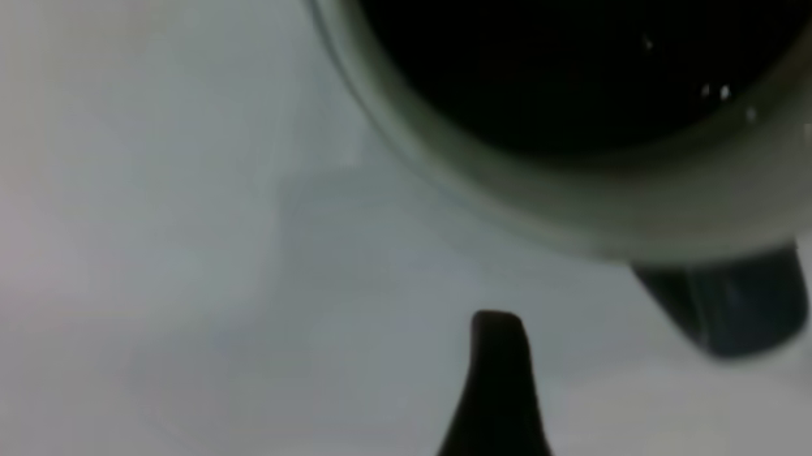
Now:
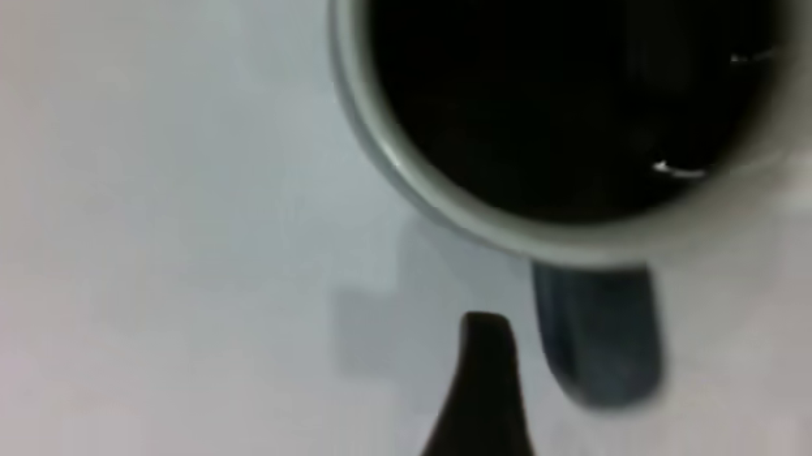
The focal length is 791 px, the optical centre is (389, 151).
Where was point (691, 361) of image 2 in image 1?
out of view
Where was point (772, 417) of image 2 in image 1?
out of view
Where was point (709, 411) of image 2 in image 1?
out of view
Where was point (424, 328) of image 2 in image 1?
out of view
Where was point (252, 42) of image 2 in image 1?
out of view
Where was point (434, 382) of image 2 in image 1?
out of view
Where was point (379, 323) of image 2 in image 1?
out of view
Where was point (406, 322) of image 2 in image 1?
out of view
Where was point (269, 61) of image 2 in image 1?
out of view
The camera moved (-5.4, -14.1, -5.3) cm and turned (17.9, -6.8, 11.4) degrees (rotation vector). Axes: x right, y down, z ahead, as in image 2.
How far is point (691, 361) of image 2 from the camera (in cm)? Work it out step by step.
In image 1: out of view, so can't triangulate
Estimated depth ~ 24.7 cm
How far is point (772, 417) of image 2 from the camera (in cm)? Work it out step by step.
In image 1: out of view, so can't triangulate
Estimated depth ~ 24.9 cm
